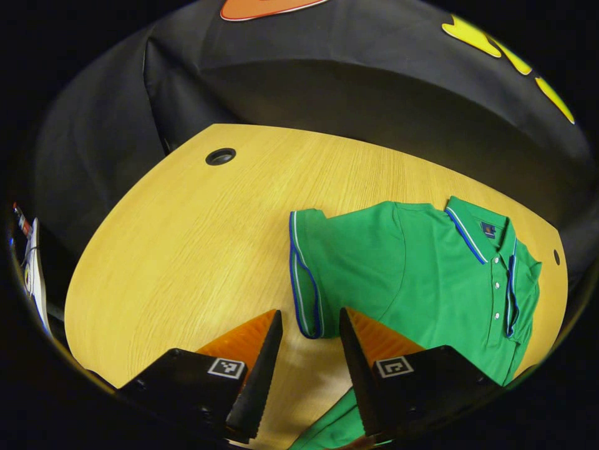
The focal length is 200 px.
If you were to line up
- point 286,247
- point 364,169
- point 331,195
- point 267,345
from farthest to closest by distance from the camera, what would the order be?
point 364,169 > point 331,195 > point 286,247 > point 267,345

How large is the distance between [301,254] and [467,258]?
0.657 feet

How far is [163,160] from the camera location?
0.290m

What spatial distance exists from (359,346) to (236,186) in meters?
0.232

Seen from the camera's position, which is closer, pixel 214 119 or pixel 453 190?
pixel 453 190

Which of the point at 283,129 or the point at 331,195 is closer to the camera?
the point at 331,195

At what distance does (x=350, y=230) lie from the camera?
203mm

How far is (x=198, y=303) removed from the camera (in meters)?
0.153

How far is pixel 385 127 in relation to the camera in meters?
0.285

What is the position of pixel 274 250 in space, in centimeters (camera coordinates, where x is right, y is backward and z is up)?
(-2.4, -18.7, -2.7)

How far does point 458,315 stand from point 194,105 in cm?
64.5

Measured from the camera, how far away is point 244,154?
0.290m

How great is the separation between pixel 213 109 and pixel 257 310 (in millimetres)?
470

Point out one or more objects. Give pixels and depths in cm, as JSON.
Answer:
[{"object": "green shirt", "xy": [416, 275], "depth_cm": 16.9}, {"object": "table", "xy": [179, 250], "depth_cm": 18.5}]

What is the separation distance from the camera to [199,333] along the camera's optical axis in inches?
5.36

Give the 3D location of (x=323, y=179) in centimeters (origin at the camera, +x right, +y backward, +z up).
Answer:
(3.1, -25.2, 6.7)

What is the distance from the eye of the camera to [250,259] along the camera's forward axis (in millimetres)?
181

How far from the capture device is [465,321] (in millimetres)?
126
